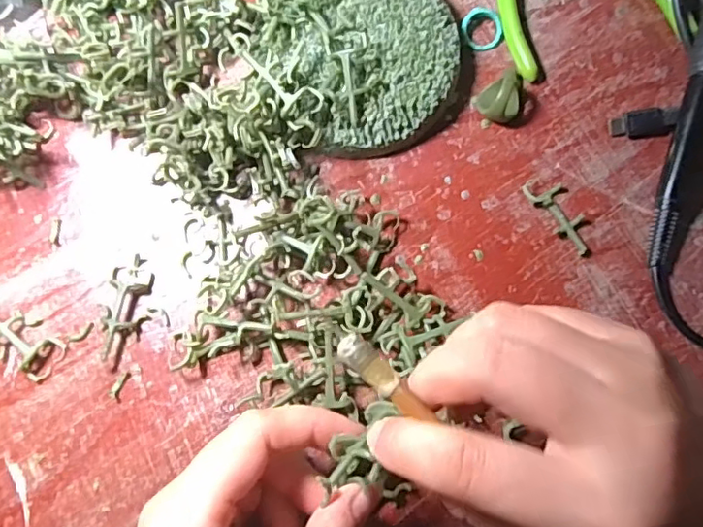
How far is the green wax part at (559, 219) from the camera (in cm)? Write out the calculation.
Edges: (524, 184), (589, 255)
Actual size ~ 4.7 cm
Apparent size = sqrt((589 - 524)**2 + (255 - 184)**2) = 96 px
Focal length ~ 570 px
Depth = focal length * actual size / apparent size = 570 * 4.7 / 96 = 27.9 cm
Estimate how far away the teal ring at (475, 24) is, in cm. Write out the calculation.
Edges: (481, 6), (481, 53)
Actual size ~ 2.5 cm
Apparent size = 53 - 6 = 47 px
Depth = focal length * actual size / apparent size = 570 * 2.5 / 47 = 30.3 cm
